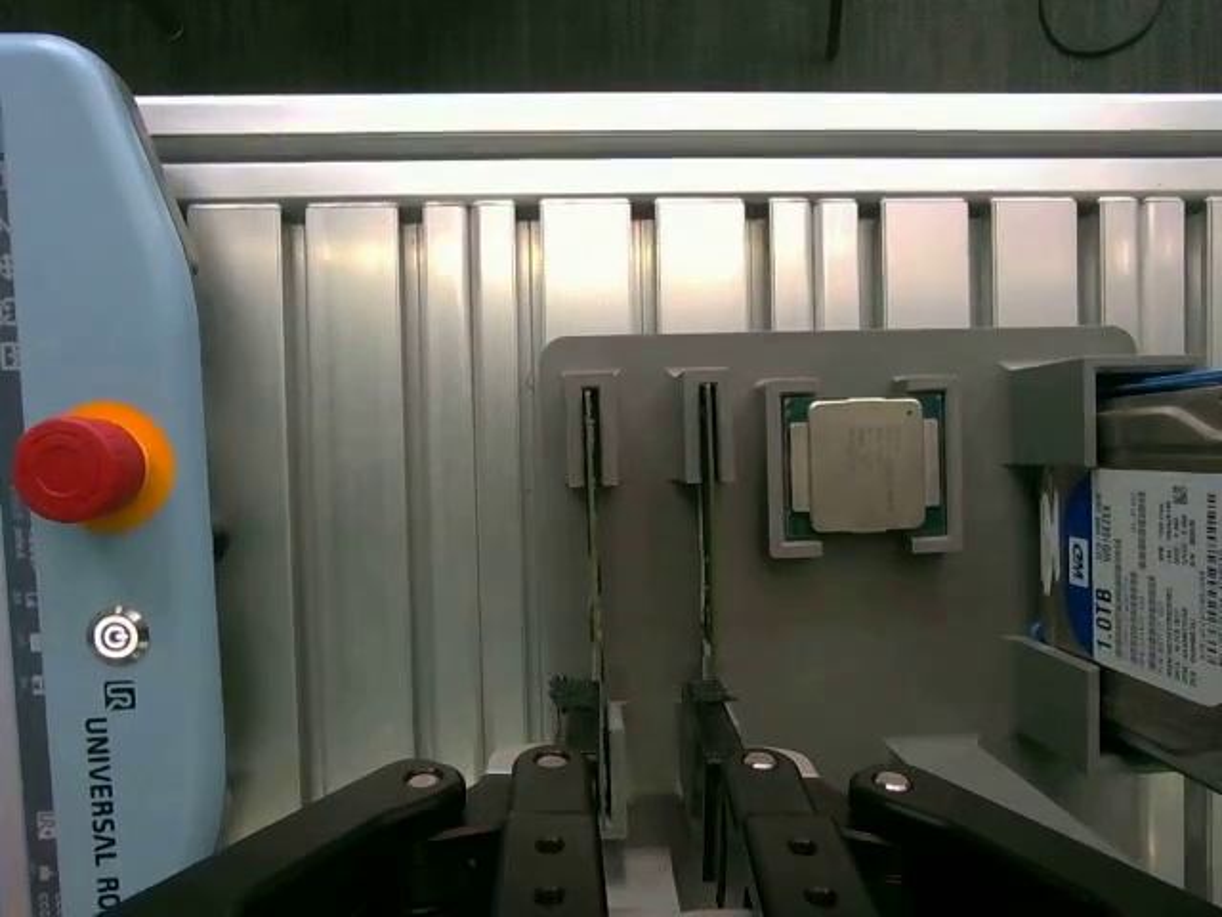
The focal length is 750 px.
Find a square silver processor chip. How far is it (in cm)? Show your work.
Position in the image: (867, 440)
Edge pixels: (864, 400), (870, 532)
Span in pixels = sqrt((870 - 864)^2 + (532 - 400)^2) = 132 px
Physical span: about 4.3 cm
Distance from the camera = focal length * physical span / span in pixels = 750 * 4.3 / 132 = 24.4 cm
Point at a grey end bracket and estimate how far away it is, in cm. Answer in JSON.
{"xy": [604, 383], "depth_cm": 23.0}
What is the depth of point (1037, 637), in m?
0.257
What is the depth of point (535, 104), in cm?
25.8
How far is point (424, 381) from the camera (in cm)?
26.0
